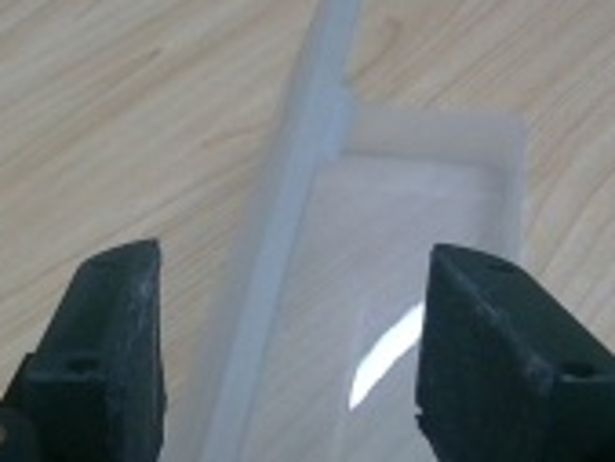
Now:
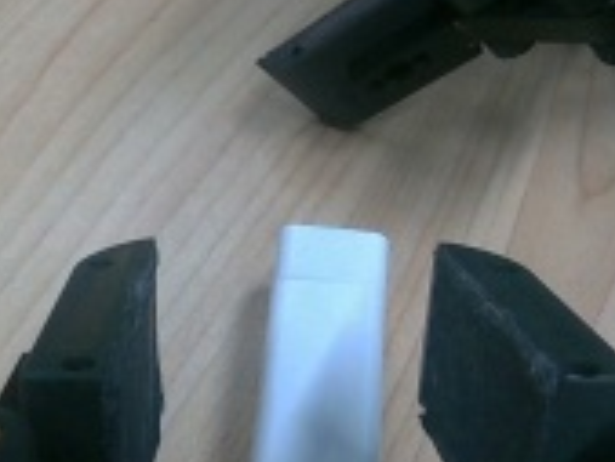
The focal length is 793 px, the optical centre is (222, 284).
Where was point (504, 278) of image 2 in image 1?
on the gripper
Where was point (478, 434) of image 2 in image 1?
on the gripper
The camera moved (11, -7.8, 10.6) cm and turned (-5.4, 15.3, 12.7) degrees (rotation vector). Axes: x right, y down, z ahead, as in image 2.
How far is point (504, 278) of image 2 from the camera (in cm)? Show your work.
In image 1: it moves with the camera, so can't triangulate
Depth ≈ 9.3 cm
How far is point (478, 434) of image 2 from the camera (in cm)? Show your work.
In image 1: it moves with the camera, so can't triangulate
Depth ≈ 8.8 cm
